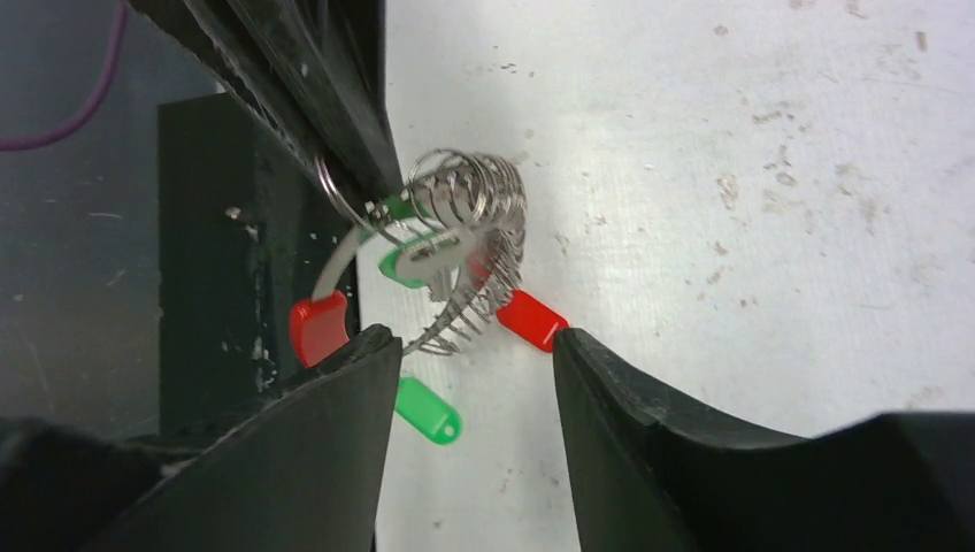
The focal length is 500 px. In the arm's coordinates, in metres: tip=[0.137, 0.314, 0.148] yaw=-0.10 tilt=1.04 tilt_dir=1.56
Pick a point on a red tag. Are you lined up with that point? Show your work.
Red tag: at (526, 316)
Spot straight below the gripper: (514, 347)
Error right in the picture ≈ 0.007 m
Error up in the picture ≈ 0.016 m
Picture right, in the arm's axes = (cos(yaw), sin(yaw)) = (cos(-0.10), sin(-0.10)) = (0.995, -0.100)
Picture up, in the arm's axes = (-sin(yaw), cos(yaw)) = (0.100, 0.995)
Move = error right · picture right + error up · picture up = 0.007 · (0.995, -0.100) + 0.016 · (0.100, 0.995) = (0.009, 0.015) m
Target = tip + move = (0.137, 0.314) + (0.009, 0.015) = (0.146, 0.329) m
Distance to move = √(0.009² + 0.015²) = 0.017 m
Lined up (within 0.02 m)? 0.017 < 0.02, so yes
